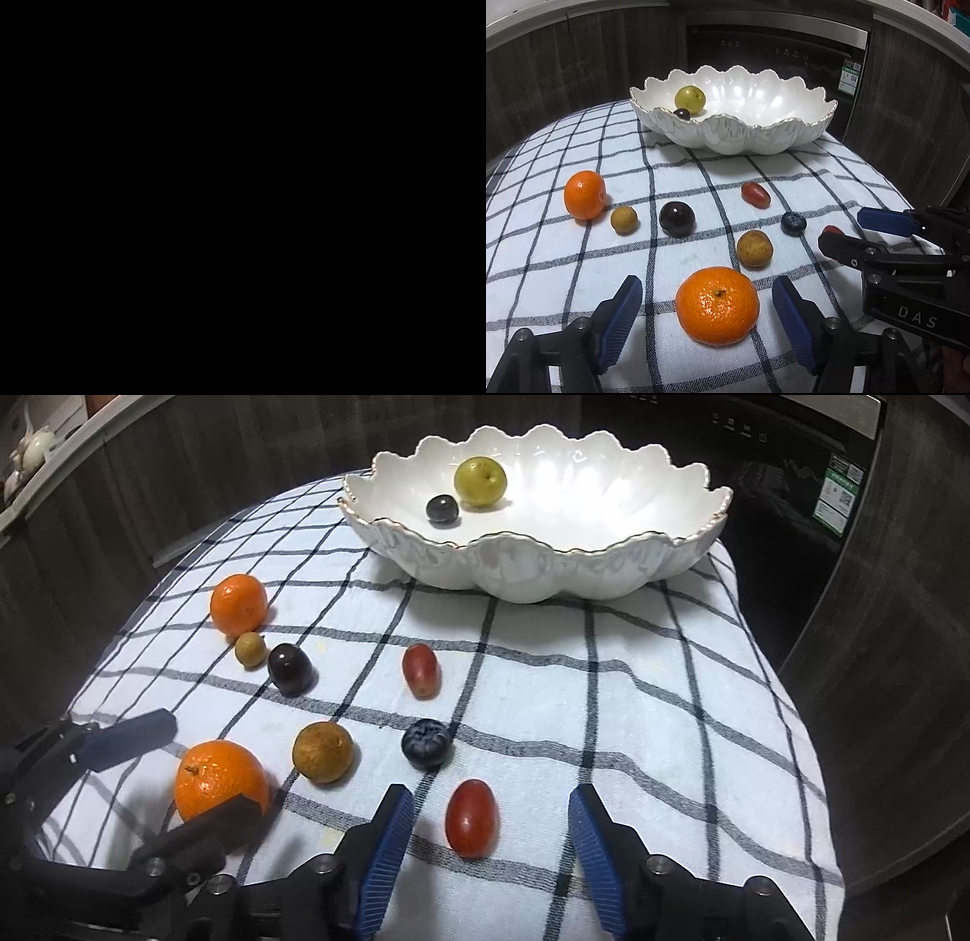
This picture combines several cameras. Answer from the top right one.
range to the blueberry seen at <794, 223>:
17 cm
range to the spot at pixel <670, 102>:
34 cm
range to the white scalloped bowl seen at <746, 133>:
20 cm
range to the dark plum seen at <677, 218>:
16 cm
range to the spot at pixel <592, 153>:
27 cm
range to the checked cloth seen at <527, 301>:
11 cm
